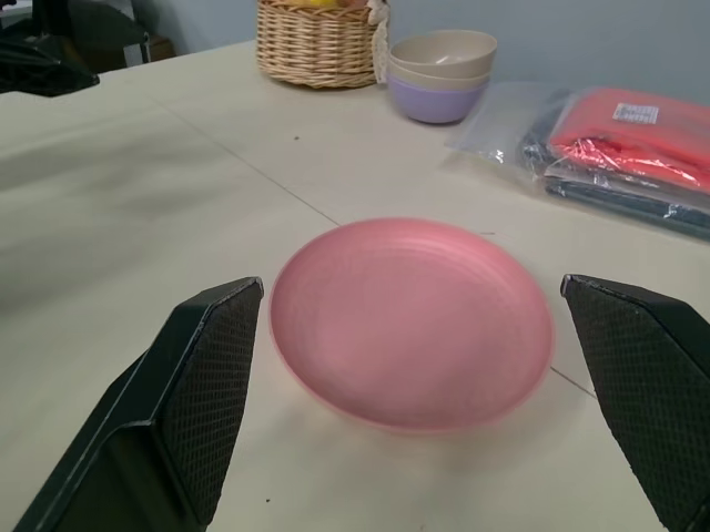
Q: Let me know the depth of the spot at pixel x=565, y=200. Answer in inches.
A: It's about 16.9in away.
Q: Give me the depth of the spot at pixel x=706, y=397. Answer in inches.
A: Estimated at 2.4in.
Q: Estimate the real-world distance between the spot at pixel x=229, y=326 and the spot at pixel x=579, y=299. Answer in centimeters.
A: Approximately 7.5cm.
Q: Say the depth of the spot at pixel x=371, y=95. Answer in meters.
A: It's roughly 0.619m from the lens.
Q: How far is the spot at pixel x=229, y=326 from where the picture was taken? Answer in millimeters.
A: The depth is 80mm.
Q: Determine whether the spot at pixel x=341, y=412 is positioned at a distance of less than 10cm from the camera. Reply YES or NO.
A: NO
